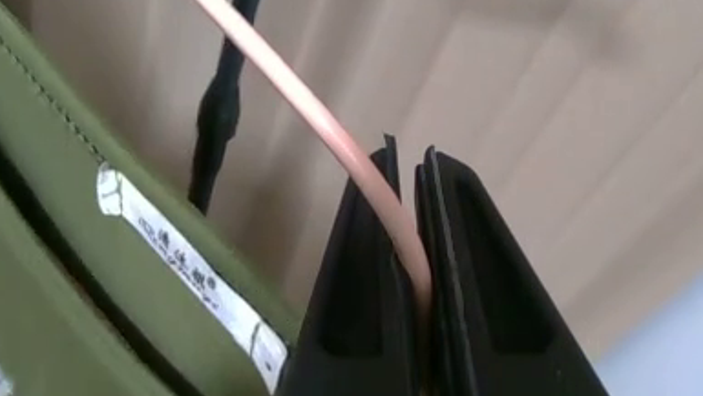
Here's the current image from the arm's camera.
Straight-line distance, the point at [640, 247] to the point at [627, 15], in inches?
14.4 inches
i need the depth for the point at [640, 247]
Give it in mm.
853 millimeters
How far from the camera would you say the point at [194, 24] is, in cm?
64.7 centimeters
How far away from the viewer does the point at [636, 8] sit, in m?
0.632 meters
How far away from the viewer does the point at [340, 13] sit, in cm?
64.2 centimeters
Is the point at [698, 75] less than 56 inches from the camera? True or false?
true
